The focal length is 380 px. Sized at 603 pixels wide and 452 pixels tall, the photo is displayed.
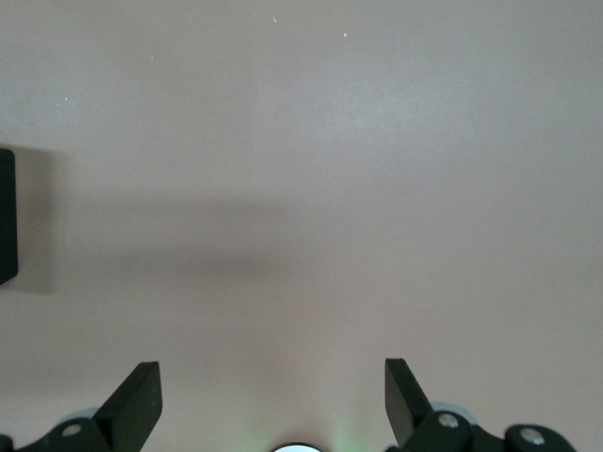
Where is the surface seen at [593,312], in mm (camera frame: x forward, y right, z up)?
(653, 503, -150)

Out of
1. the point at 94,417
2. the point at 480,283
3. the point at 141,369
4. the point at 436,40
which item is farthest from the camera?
the point at 480,283

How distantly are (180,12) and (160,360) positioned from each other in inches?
23.32

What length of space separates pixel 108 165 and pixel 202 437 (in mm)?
536

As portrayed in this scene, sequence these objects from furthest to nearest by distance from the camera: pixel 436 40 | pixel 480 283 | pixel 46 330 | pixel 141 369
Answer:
1. pixel 46 330
2. pixel 480 283
3. pixel 436 40
4. pixel 141 369

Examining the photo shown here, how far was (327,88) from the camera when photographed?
59.2 cm

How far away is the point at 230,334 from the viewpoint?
0.683 m

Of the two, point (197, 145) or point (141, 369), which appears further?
point (197, 145)

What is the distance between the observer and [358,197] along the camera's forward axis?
2.051ft

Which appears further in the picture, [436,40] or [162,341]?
[162,341]

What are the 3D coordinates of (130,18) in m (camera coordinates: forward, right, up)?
(0.578, -0.262, 0.318)

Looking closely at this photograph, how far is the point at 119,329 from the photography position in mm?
687

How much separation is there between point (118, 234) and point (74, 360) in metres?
0.268

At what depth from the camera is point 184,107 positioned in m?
0.603

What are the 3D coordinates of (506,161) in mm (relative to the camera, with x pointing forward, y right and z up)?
(606, 327, 104)

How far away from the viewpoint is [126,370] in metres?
0.704

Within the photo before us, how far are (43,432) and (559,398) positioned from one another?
98.1 cm

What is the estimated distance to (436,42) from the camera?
0.574m

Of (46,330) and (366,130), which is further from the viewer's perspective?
(46,330)

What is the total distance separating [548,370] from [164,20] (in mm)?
875

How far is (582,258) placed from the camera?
2.081 feet

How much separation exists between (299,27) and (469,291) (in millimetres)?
513

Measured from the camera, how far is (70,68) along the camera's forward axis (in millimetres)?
596
